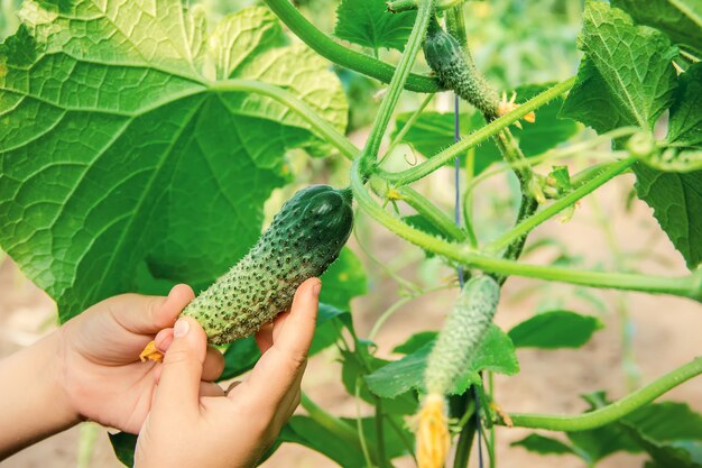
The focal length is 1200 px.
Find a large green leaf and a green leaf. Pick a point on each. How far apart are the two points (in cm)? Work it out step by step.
Large green leaf: pixel (416, 365), depth ≈ 55.2 cm
Green leaf: pixel (488, 153), depth ≈ 67.6 cm
Difference across the image ≈ 11.6 cm
Depth difference = 67.6 − 55.2 = 12.4 cm
Straight-line distance = √(difference across the image² + depth difference²) = √(11.6² + 12.4²) = 17.0 cm
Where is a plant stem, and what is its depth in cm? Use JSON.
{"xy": [477, 137], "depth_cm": 49.3}
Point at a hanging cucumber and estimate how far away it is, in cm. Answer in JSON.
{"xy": [274, 266], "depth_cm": 52.6}
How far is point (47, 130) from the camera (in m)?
0.593
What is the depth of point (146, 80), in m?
0.615
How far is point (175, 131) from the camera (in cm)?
62.9
